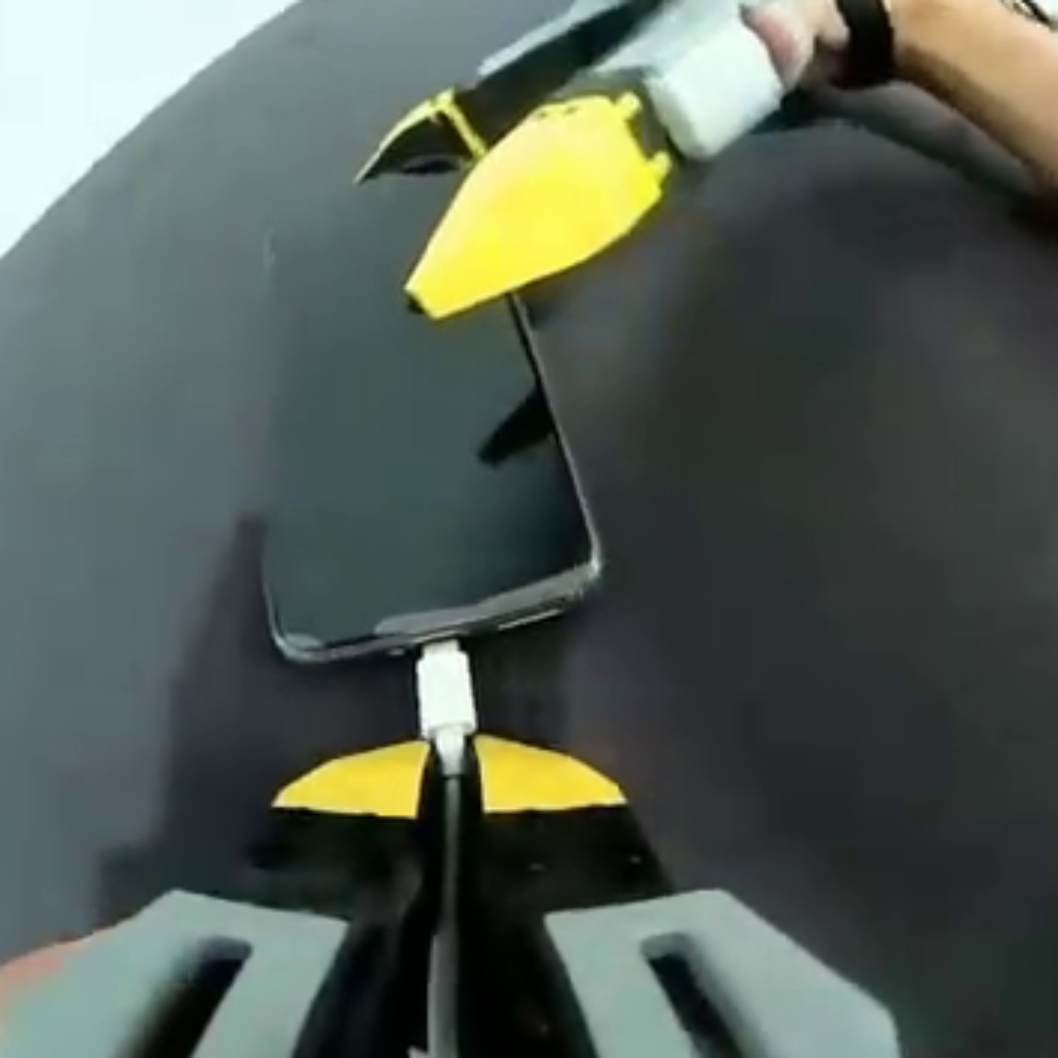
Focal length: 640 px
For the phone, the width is 7 cm.
